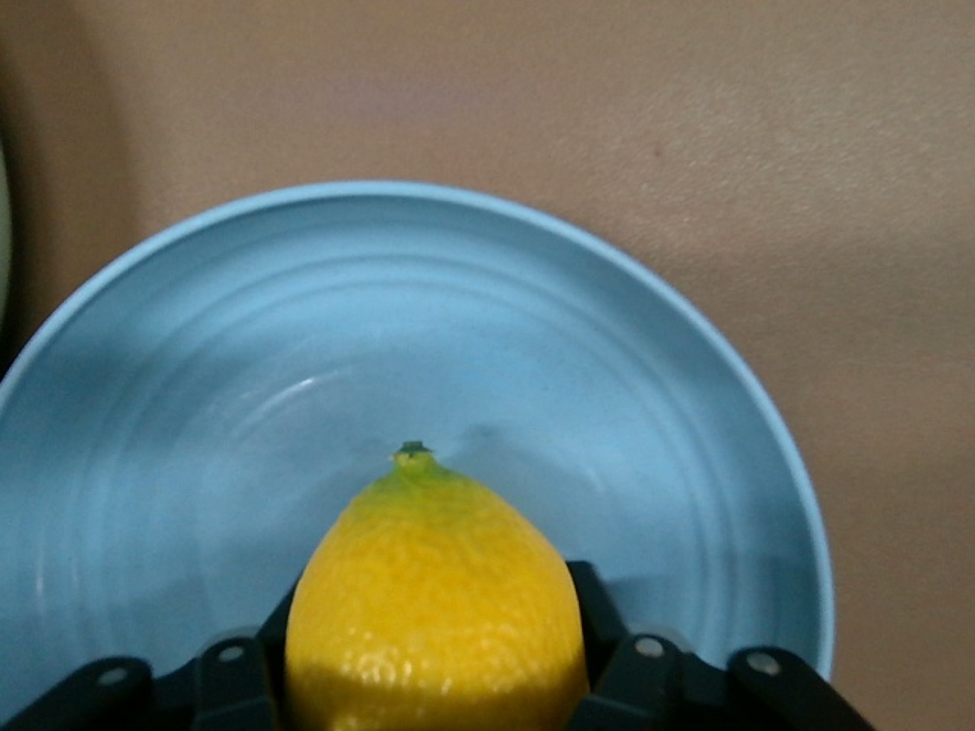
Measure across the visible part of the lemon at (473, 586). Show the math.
True span ≈ 5.0 cm
Edges: (297, 586), (572, 586)
Span in the image = 572 - 297 = 275 px
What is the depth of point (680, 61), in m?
0.134
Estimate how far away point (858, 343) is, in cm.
14.0
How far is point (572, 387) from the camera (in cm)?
13.2
